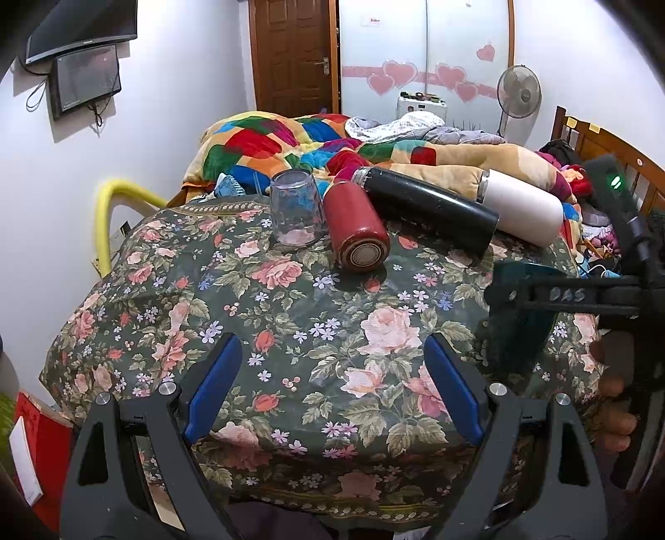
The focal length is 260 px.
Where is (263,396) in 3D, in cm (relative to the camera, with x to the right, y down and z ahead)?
(-5.6, 10.4, 18.3)

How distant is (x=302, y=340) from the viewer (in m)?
0.221

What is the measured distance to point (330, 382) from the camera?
0.625 feet

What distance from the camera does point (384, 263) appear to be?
0.923 ft

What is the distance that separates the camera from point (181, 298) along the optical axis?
11.40 inches

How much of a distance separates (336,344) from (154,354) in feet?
0.765

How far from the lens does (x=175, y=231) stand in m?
0.507

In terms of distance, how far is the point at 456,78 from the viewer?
1425 millimetres

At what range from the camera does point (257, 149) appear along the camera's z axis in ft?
2.085

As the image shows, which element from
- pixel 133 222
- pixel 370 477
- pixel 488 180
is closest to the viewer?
pixel 370 477

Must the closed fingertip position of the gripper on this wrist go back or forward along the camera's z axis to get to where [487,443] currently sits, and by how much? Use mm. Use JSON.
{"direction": "back", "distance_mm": 84}

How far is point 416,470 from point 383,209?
32.2cm

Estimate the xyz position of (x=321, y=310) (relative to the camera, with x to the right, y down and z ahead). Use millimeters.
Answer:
(-11, 41, 242)

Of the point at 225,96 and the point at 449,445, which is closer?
the point at 449,445

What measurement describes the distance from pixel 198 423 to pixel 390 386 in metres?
0.159

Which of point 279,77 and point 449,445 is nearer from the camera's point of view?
point 449,445

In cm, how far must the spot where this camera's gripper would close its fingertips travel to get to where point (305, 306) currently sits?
11.9

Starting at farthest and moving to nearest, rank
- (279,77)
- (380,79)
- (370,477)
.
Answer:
1. (279,77)
2. (380,79)
3. (370,477)

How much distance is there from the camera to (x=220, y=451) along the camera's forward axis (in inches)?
6.78

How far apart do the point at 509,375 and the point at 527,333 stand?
7.3 cm

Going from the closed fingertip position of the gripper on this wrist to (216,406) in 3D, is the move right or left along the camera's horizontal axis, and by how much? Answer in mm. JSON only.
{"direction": "left", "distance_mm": 42}

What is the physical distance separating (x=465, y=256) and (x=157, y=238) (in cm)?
54.8

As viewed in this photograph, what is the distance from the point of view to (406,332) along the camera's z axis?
0.219 m

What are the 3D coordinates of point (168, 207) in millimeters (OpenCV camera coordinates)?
(-471, -171, 608)

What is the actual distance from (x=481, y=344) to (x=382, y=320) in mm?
99

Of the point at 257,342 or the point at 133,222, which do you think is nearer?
the point at 257,342

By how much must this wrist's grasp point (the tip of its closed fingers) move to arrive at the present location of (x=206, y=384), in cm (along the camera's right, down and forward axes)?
(-4.3, 0.5, -5.7)
